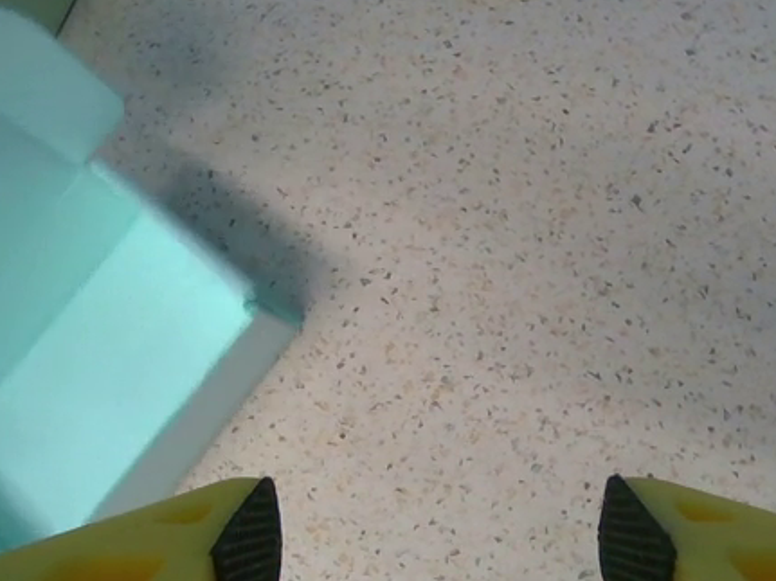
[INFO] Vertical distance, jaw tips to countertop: 16.0 cm
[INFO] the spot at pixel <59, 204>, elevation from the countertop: 4.5 cm
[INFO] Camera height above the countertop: 25.6 cm
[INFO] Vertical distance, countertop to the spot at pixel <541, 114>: 0.0 cm
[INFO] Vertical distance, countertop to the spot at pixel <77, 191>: 4.3 cm
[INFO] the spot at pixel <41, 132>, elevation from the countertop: 7.4 cm
